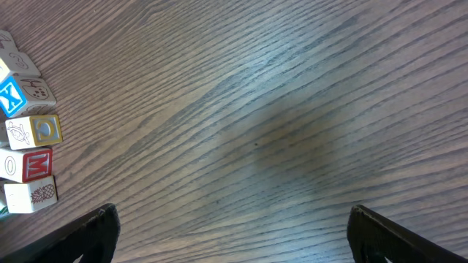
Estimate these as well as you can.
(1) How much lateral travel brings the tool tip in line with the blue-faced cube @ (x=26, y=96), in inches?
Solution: left 7.6 in
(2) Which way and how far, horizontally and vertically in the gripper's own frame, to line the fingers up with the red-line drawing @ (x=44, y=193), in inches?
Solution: left 7.8 in and down 3.6 in
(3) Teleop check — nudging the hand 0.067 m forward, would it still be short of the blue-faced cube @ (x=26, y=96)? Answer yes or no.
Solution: yes
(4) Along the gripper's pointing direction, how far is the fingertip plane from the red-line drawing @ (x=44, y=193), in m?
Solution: 0.124 m
